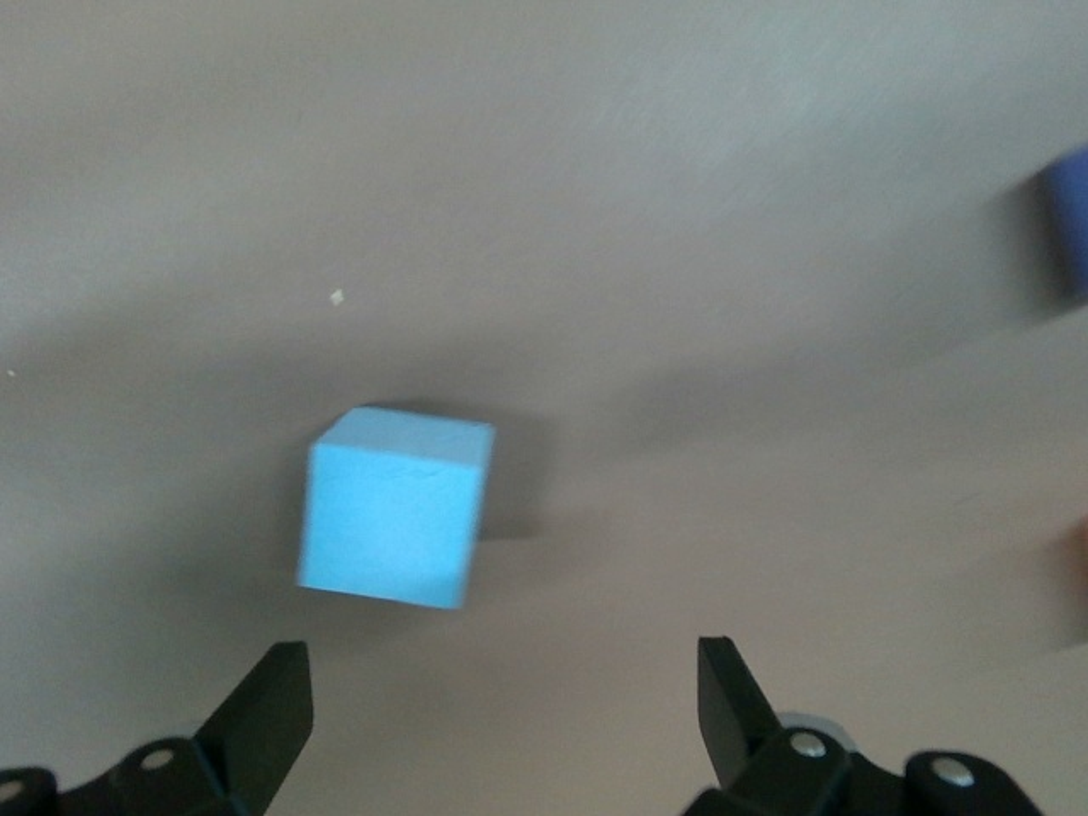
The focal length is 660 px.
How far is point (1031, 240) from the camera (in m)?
0.279
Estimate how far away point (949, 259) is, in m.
0.281
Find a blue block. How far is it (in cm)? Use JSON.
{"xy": [395, 493], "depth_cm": 22.6}
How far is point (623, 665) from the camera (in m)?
0.329
